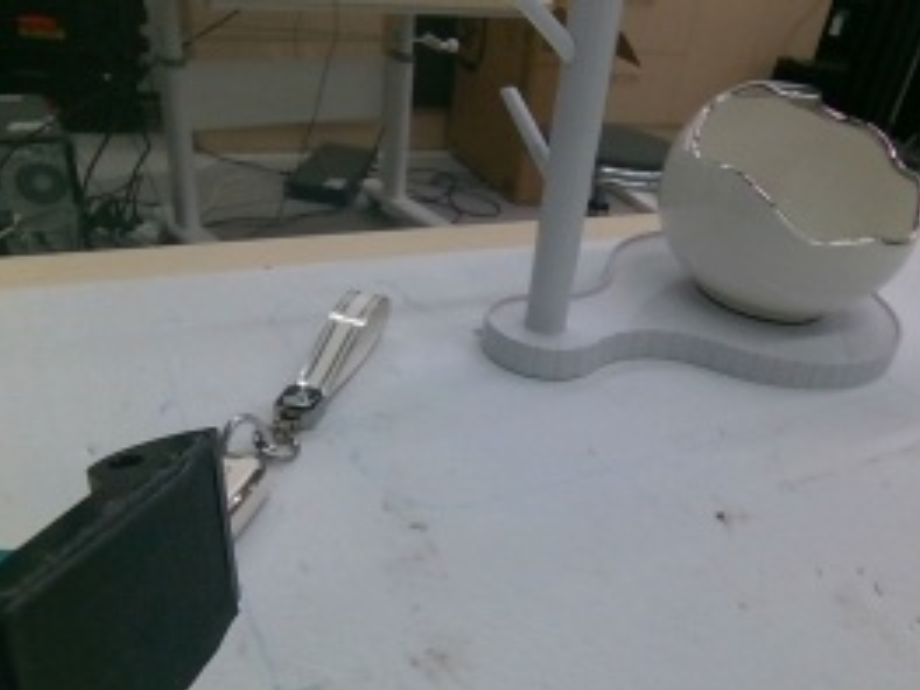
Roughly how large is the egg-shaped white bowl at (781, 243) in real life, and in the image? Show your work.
Actual span ≈ 12.7 cm
Edges: (696, 115), (874, 293)
Apparent span = √((874 − 696)² + (293 − 115)²) = 252 px
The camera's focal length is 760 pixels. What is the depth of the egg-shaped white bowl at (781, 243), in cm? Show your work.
Depth = focal length × actual span ÷ apparent span = 760 × 12.7 ÷ 252 = 38.3 cm
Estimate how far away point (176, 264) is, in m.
0.433
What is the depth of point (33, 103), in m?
1.551
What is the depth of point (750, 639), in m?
0.240
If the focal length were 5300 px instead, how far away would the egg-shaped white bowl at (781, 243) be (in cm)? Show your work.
Depth = focal length × actual span ÷ apparent span = 5300 × 12.7 ÷ 252 = 267.1 cm
